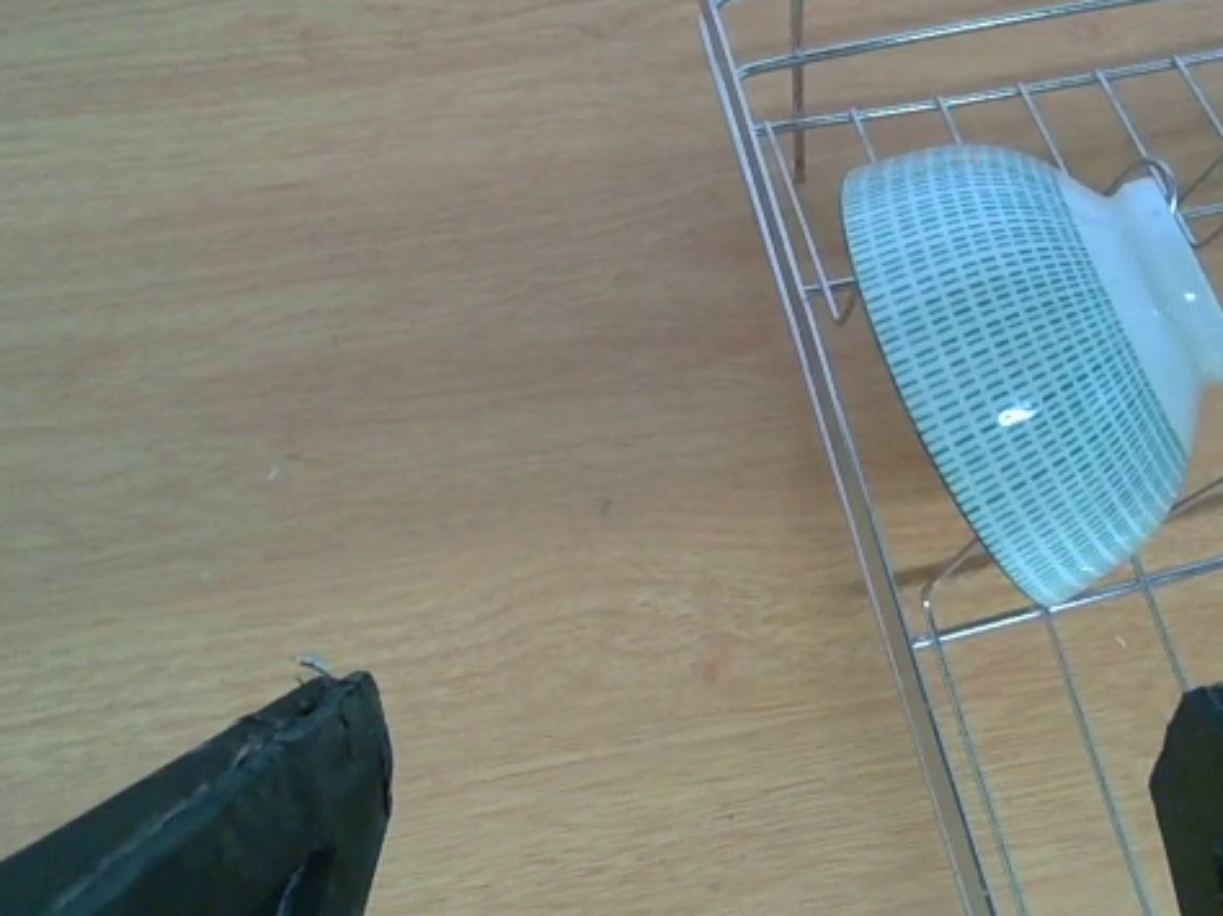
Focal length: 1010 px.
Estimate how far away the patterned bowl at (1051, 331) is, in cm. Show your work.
Actual span ≈ 9.0 cm
Edge pixels: (964, 144), (1147, 537)
Apparent span = √((1147 − 964)² + (537 − 144)²) = 434 px
Depth = focal length × actual span / apparent span = 1010 × 9.0 / 434 = 20.9 cm
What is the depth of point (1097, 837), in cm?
26.8
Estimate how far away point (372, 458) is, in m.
0.305
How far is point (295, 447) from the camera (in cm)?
30.5
